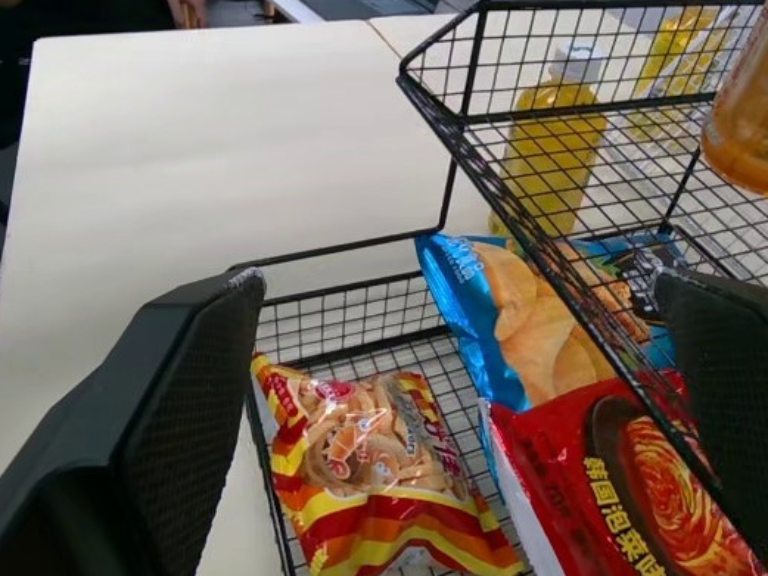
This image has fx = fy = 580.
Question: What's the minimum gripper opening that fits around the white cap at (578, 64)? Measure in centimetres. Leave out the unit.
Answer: 3.1

